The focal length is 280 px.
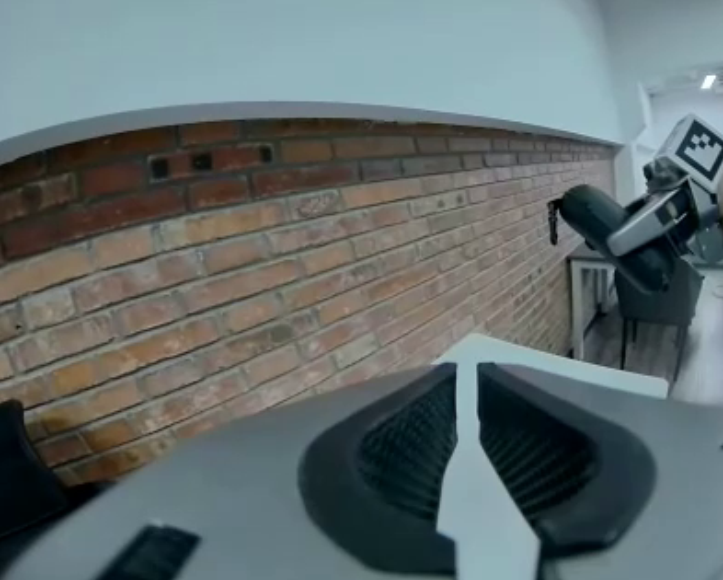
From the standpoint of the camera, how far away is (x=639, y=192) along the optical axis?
175.7 centimetres

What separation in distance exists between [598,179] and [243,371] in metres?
2.476

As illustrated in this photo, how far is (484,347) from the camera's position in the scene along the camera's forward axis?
2.691 ft

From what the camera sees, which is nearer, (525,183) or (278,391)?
(278,391)

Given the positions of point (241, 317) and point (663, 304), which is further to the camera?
point (663, 304)

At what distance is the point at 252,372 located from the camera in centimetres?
59.4

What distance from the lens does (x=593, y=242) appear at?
23.5 cm

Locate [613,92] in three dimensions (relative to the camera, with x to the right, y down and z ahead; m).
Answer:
(2.096, -1.692, 1.339)

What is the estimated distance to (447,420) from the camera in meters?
0.105

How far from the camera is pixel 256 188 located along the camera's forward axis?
0.535 meters

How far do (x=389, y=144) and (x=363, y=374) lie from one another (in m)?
0.585

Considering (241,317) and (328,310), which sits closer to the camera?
(241,317)

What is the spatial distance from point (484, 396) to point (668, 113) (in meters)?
6.475

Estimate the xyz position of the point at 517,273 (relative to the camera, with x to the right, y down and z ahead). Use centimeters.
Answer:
(63.3, -5.1, 102.0)

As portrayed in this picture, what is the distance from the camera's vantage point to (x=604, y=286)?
1.701 metres

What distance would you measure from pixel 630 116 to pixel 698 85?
12.111ft

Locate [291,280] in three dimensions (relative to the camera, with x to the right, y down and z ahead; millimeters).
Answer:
(-145, -17, 604)

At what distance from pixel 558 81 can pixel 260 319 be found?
142.6 cm

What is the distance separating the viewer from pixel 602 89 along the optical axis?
45.33 inches

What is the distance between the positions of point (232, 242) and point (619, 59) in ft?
10.864

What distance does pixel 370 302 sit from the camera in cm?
70.4
